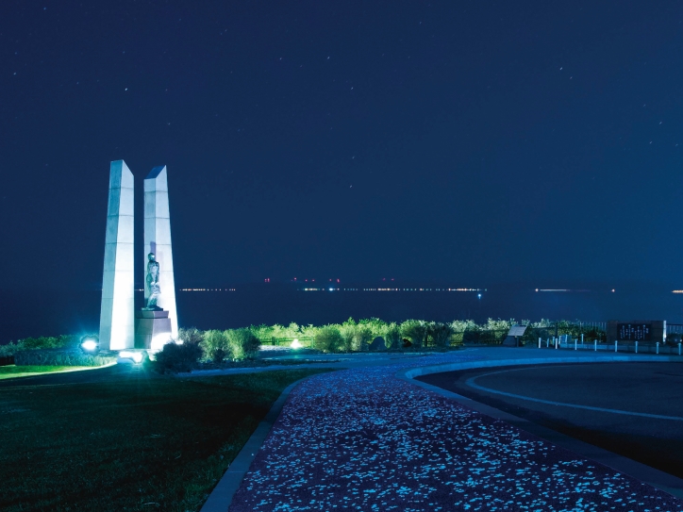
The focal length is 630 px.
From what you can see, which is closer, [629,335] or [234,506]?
[234,506]

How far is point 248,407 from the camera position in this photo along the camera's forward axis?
36.8ft

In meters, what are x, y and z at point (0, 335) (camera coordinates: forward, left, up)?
(78.12, 41.95, -9.76)

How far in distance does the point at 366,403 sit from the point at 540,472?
5.08m

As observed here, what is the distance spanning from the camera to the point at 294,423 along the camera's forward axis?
30.4ft

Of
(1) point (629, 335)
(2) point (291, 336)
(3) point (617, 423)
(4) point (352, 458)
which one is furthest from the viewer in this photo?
(2) point (291, 336)

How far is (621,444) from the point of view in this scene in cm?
805

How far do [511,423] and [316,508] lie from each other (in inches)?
164

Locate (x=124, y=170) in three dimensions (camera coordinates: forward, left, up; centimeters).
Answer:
(2598, 886, 351)

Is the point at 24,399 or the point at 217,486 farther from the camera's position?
the point at 24,399

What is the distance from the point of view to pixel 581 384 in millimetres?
14444

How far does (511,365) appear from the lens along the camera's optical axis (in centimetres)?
1937

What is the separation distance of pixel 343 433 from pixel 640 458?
3632 mm

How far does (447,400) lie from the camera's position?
1106cm

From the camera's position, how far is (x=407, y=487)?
6.03 meters

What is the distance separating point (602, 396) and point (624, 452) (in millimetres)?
5104

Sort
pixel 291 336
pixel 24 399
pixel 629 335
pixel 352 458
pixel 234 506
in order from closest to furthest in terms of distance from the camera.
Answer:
pixel 234 506 < pixel 352 458 < pixel 24 399 < pixel 629 335 < pixel 291 336

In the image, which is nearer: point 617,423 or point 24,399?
point 617,423

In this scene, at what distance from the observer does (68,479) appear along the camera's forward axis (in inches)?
266

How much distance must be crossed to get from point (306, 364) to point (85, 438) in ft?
37.0

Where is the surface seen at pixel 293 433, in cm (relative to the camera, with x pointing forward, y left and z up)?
(857, 64, -240)

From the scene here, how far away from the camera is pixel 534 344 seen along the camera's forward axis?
29.0 metres

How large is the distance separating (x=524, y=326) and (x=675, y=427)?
795 inches
